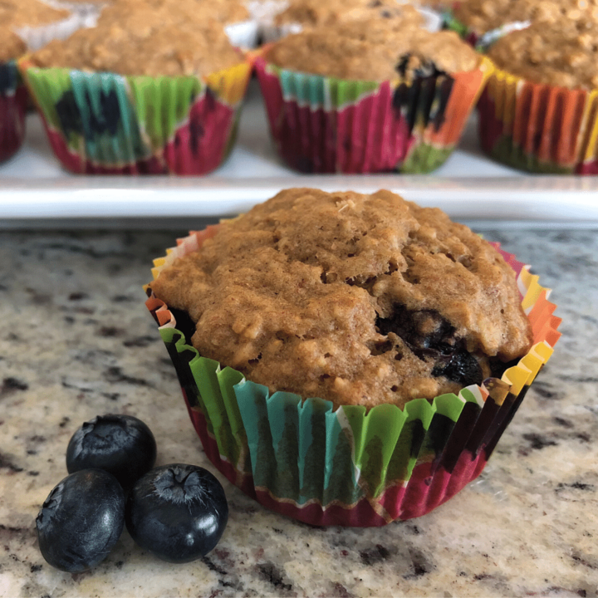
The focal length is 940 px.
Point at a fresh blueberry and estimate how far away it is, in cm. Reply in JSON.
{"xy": [80, 520], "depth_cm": 15.7}
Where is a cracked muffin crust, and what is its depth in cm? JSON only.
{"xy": [350, 298], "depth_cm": 16.6}
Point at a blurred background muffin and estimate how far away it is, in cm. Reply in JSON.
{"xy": [370, 95], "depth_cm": 25.3}
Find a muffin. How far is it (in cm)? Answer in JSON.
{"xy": [350, 351], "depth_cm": 16.3}
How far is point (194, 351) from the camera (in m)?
0.168
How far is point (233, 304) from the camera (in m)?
0.169
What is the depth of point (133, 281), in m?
0.244
